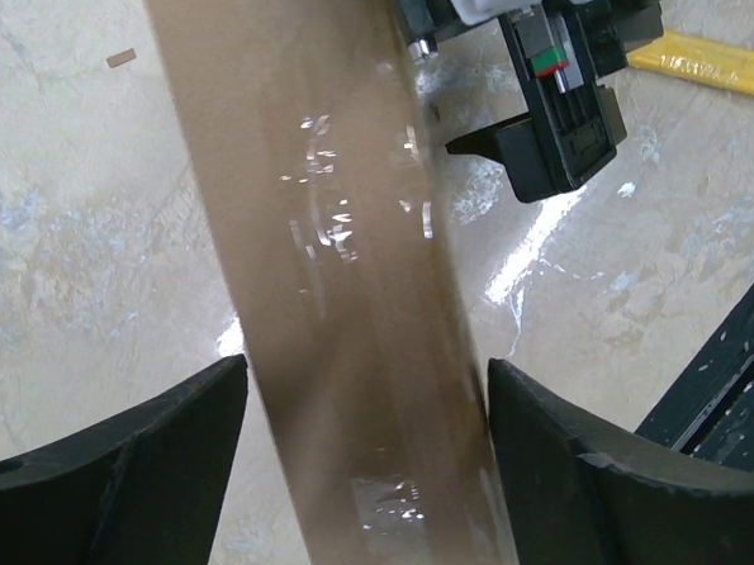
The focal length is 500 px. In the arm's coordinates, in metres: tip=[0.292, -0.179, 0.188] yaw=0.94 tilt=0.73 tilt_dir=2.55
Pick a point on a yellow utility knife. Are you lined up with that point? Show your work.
Yellow utility knife: at (692, 58)
Where the gripper would land if lowered vertically: (364, 366)
Gap right in the image ~ 0.184 m
Gap up in the image ~ 0.143 m
Image right, in the arm's axes = (cos(yaw), sin(yaw)) = (cos(0.94), sin(0.94)) = (0.590, 0.808)
Image up, in the arm's axes = (-sin(yaw), cos(yaw)) = (-0.808, 0.590)
Move = gap right * image right + gap up * image up = 0.184 * (0.590, 0.808) + 0.143 * (-0.808, 0.590) = (-0.007, 0.233) m
Goal = tip + move = (0.292, -0.179) + (-0.007, 0.233) = (0.285, 0.054) m
Length of the move = sqrt((-0.007)**2 + 0.233**2) = 0.233 m
Lined up (within 0.02 m)? 0.233 >= 0.02, so no
